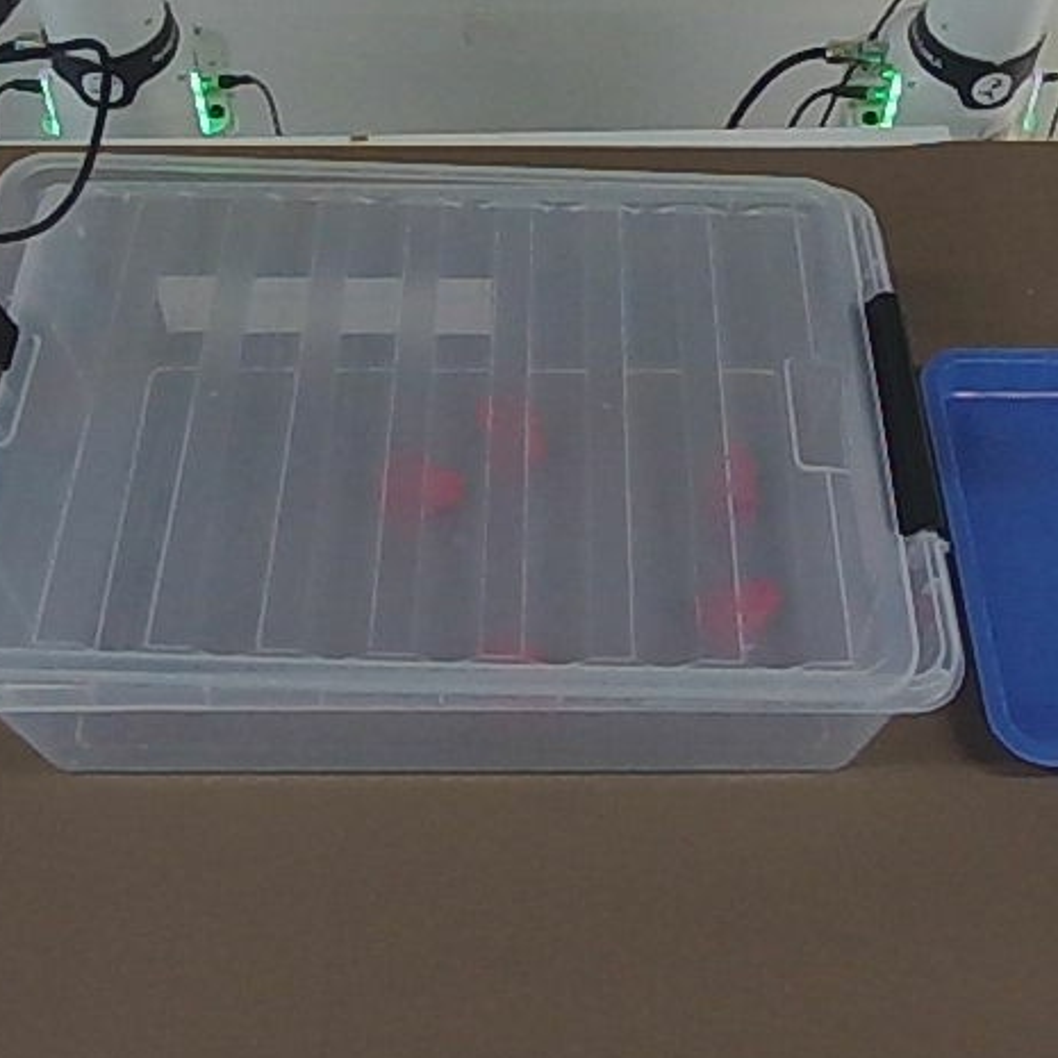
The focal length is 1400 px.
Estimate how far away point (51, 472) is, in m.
0.83
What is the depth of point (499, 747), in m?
0.92
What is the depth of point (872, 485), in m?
0.86
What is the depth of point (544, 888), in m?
0.87
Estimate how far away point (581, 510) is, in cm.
82.0
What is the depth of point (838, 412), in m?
0.88
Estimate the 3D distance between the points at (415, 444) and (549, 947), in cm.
31.5
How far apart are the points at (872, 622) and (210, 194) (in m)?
0.52
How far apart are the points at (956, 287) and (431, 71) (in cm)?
104.0
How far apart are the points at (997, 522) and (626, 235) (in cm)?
34.6
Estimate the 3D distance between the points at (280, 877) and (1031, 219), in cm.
81.0
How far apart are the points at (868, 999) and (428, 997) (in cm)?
26.1
